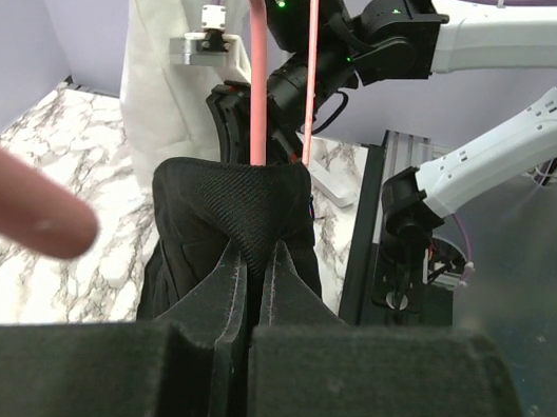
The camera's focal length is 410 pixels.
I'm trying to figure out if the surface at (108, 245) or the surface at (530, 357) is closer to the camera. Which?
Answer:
surface at (530, 357)
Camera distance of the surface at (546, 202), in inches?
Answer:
29.1
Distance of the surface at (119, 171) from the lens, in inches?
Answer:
29.5
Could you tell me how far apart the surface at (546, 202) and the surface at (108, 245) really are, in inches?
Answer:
30.0
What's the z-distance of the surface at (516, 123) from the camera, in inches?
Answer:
18.0
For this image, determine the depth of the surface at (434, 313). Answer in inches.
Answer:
22.9
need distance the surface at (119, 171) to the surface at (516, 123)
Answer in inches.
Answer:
24.8
